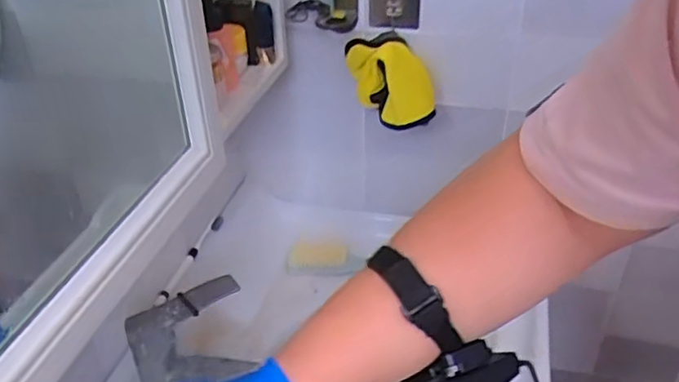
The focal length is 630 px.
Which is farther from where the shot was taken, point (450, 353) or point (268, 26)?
point (268, 26)

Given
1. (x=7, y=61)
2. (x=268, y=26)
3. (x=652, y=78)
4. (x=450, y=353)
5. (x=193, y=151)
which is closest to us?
(x=652, y=78)

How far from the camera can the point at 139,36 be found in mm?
1271

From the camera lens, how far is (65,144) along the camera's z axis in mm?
1417

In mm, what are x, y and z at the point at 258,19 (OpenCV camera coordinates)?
(-114, -240, 882)

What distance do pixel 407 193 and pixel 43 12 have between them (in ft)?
2.500

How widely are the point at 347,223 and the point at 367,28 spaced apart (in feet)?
1.073

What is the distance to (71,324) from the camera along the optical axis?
410mm

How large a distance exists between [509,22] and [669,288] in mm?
501

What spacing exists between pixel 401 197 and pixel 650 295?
42.7cm

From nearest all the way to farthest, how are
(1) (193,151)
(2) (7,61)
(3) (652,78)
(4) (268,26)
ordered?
(3) (652,78) → (1) (193,151) → (4) (268,26) → (2) (7,61)

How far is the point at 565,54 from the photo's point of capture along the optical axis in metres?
0.871

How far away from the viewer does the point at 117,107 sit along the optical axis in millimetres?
1395

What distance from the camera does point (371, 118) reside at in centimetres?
95.0

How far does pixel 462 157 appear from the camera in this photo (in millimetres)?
1008

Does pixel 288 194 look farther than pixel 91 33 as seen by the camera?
No

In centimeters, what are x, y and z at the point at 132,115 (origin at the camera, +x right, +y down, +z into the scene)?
(-47.0, -17.1, 142.9)

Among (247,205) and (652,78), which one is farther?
(247,205)

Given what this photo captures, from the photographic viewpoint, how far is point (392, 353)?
43.1 cm

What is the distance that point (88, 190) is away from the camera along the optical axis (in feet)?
5.101

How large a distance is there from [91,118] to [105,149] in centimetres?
11.3

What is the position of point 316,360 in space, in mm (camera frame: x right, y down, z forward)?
(-16, 114, 422)

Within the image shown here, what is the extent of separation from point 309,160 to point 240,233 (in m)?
0.168
